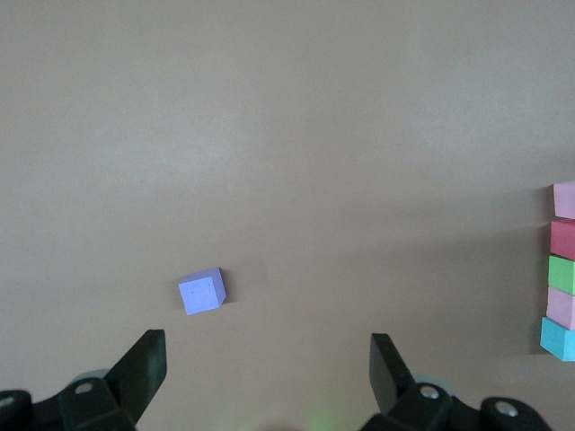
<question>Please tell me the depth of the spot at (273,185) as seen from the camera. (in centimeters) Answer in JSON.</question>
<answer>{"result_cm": 64.3}</answer>
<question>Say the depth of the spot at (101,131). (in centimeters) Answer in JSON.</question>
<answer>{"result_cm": 63.7}</answer>
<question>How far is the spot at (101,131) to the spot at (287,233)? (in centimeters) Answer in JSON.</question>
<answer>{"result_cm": 39.2}</answer>
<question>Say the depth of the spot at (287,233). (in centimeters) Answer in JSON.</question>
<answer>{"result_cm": 65.6}</answer>
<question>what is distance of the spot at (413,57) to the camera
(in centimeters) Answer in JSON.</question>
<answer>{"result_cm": 60.5}</answer>
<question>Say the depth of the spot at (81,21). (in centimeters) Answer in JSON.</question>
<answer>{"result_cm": 60.9}</answer>
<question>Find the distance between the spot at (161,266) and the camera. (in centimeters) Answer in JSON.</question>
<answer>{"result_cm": 67.2}</answer>
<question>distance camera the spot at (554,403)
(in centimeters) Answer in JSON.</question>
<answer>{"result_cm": 69.1}</answer>
